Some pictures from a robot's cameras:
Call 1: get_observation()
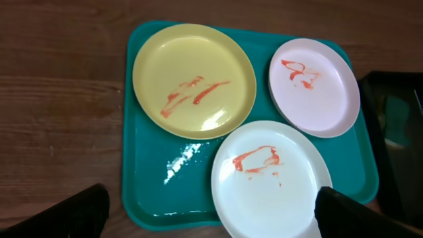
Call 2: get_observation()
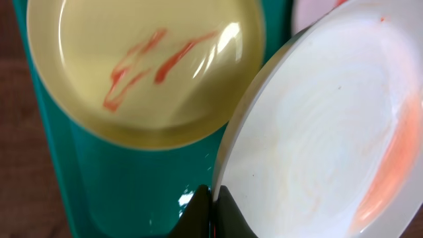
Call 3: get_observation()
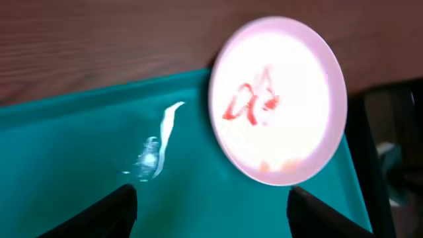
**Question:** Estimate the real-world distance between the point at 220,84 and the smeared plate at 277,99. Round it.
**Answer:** approximately 8 centimetres

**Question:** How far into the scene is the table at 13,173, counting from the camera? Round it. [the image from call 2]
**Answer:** approximately 20 centimetres

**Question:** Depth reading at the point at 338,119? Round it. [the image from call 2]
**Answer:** approximately 11 centimetres

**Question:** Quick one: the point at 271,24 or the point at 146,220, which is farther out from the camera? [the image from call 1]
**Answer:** the point at 271,24

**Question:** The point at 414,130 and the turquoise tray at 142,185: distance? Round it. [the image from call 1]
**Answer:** approximately 53 centimetres

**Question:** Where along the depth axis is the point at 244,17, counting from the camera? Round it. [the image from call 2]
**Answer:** approximately 19 centimetres

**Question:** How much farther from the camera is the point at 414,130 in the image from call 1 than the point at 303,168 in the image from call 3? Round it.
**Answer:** 16 centimetres

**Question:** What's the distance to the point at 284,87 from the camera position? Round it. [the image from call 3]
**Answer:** approximately 27 centimetres

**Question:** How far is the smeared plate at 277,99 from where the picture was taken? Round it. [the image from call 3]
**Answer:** approximately 27 centimetres

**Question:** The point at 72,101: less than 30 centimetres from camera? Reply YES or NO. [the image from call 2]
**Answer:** YES

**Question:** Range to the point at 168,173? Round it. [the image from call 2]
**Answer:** approximately 22 centimetres

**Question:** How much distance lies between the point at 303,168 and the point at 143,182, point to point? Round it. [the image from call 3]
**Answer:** approximately 19 centimetres

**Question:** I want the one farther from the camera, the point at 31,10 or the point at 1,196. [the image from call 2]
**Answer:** the point at 1,196

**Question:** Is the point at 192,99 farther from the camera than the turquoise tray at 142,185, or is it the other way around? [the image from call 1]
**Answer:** the point at 192,99

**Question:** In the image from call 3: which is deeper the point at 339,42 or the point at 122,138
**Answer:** the point at 339,42

